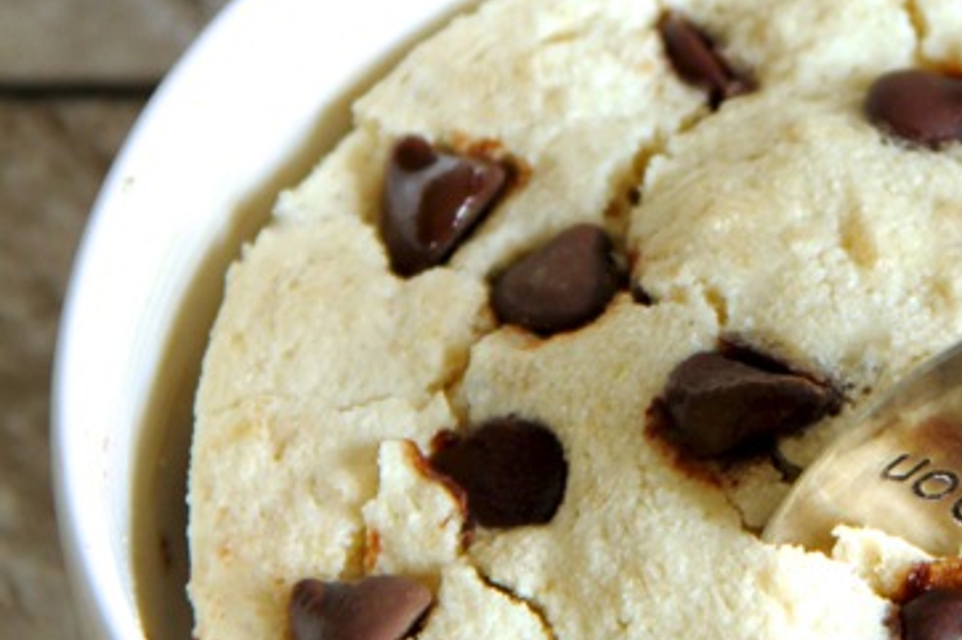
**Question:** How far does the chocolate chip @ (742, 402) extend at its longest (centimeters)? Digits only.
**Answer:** 1.2

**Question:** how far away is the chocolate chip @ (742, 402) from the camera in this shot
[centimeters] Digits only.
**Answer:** 29.4

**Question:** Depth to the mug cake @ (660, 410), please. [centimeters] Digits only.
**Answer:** 29.8

